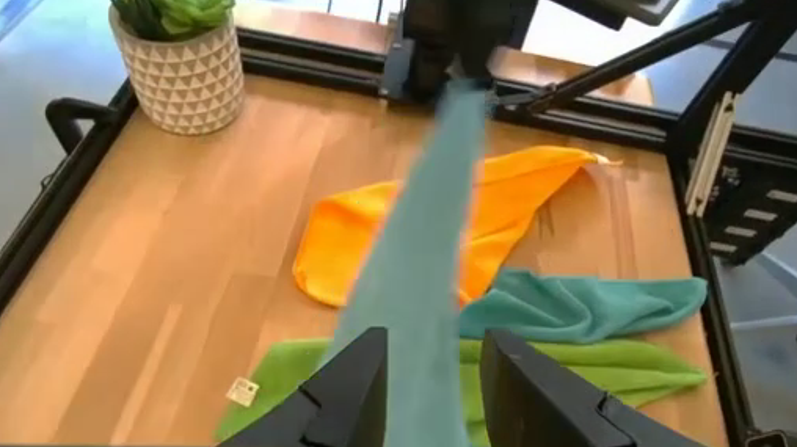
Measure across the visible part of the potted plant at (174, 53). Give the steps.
Real span ≈ 12.2 cm
Opposite edges: (125, 59), (237, 47)
Apparent span = √((237 - 125)² + (59 - 47)²) = 113 px
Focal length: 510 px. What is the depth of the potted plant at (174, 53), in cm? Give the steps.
Depth = focal length · real span / apparent span = 510 · 12.2 / 113 = 55.1 cm
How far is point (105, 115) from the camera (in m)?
0.605
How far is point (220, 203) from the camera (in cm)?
58.1
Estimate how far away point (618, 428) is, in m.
0.064
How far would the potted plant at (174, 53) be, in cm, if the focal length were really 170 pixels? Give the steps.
Depth = focal length · real span / apparent span = 170 · 12.2 / 113 = 18.4 cm
